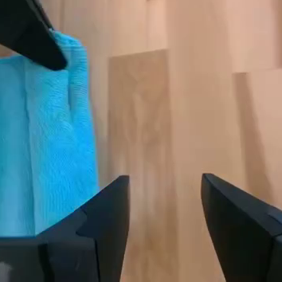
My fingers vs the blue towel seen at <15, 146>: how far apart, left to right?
It's 10.2 cm to the left.

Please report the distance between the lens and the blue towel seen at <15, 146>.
The blue towel seen at <15, 146> sits about 18.8 cm away.

